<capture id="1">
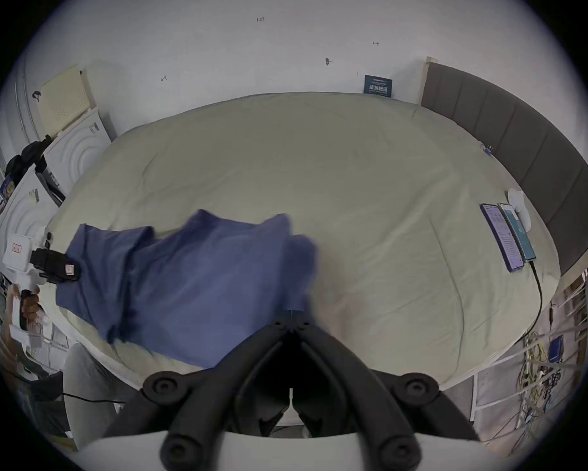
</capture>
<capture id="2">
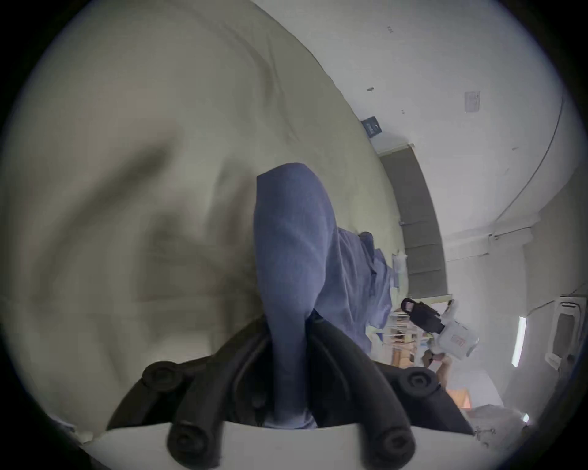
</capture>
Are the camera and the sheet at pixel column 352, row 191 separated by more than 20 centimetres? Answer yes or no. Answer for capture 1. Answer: Yes.
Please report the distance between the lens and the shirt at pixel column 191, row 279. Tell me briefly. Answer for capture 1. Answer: 18.0 centimetres or so.
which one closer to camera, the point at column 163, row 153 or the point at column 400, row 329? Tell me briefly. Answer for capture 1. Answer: Should be the point at column 400, row 329.
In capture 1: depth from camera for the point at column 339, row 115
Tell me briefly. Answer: 48.6 centimetres, roughly.
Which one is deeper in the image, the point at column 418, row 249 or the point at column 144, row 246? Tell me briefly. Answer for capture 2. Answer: I think the point at column 418, row 249.
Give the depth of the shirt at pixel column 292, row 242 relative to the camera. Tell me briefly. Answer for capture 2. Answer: Estimated at 8.7 centimetres.
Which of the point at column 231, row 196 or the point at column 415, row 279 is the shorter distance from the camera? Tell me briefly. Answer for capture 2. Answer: Should be the point at column 231, row 196.
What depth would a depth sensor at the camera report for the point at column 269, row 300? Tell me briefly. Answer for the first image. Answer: Somewhere near 15.0 centimetres.
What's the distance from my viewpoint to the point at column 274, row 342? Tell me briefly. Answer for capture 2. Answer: 7.7 centimetres from the camera.
